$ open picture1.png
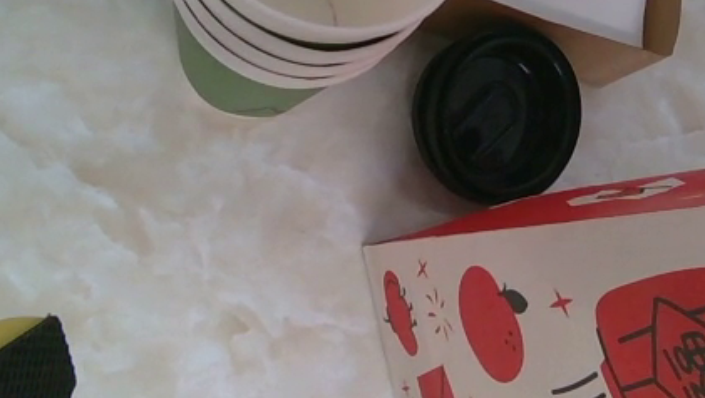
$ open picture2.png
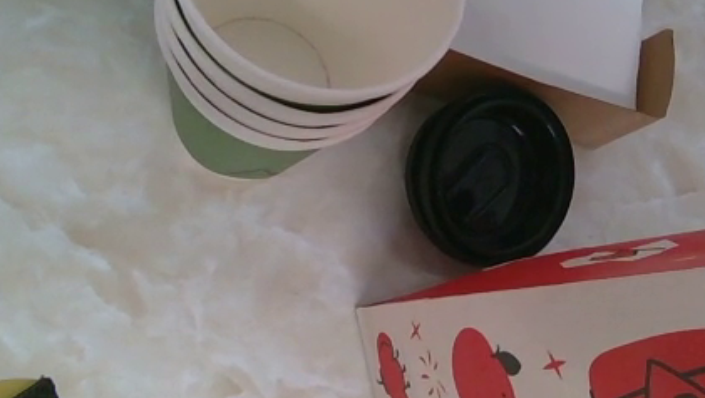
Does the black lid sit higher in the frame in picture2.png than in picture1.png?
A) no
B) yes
A
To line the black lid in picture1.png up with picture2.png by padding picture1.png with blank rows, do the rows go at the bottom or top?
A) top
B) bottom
A
